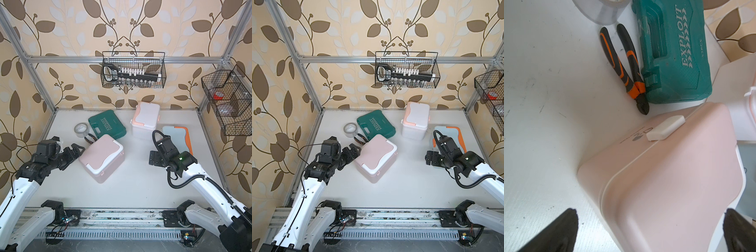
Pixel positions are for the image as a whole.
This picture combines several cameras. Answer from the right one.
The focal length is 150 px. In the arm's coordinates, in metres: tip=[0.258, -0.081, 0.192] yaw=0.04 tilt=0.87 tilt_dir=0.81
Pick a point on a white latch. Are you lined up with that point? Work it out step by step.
White latch: pixel (665, 126)
Where the gripper would land if lowered vertically: (629, 203)
Error right in the image ≈ 0.060 m
Error up in the image ≈ 0.063 m
Image right, in the arm's axes = (cos(yaw), sin(yaw)) = (cos(0.04), sin(0.04)) = (0.999, 0.040)
Image up, in the arm's axes = (-sin(yaw), cos(yaw)) = (-0.040, 0.999)
Move = error right · image right + error up · image up = 0.060 · (0.999, 0.040) + 0.063 · (-0.040, 0.999) = (0.057, 0.065) m
New position = tip + move = (0.258, -0.081) + (0.057, 0.065) = (0.315, -0.016) m
Distance to move = √(0.057² + 0.065²) = 0.086 m
Lined up (within 0.02 m)? 0.086 ≥ 0.02, so no
